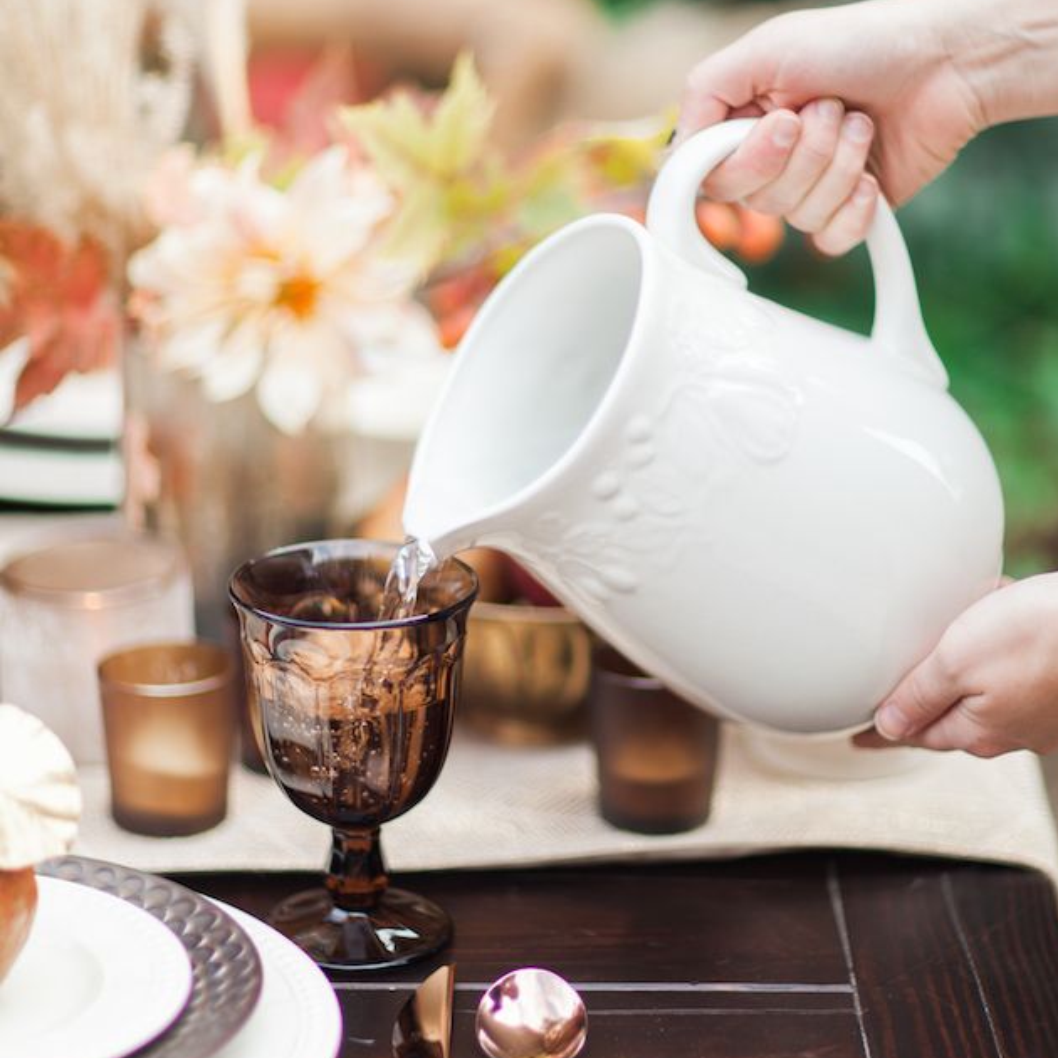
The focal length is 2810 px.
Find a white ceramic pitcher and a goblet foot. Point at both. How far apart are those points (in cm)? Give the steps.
White ceramic pitcher: at (717, 464), depth ~ 104.2 cm
Goblet foot: at (363, 929), depth ~ 107.5 cm
Offset in the image plane ~ 22.2 cm
Depth offset = 107.5 - 104.2 = 3.3 cm
Distance = sqrt(offset in the image plane**2 + depth offset**2) = sqrt(22.2**2 + 3.3**2) = 22.4 cm
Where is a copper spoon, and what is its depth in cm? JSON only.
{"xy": [533, 1053], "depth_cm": 99.3}
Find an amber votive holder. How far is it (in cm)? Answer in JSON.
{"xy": [168, 734], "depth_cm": 115.9}
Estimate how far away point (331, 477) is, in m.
1.33
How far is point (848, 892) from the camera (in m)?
1.15
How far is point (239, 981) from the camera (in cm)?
96.1
